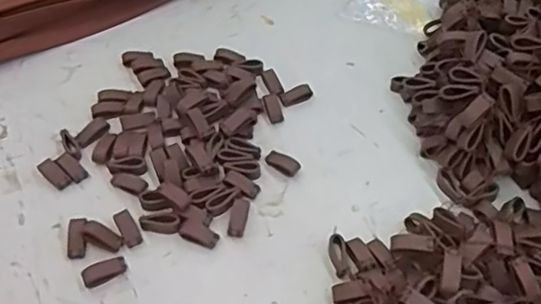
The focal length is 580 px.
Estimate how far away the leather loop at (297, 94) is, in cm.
41.8
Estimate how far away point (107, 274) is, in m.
0.32
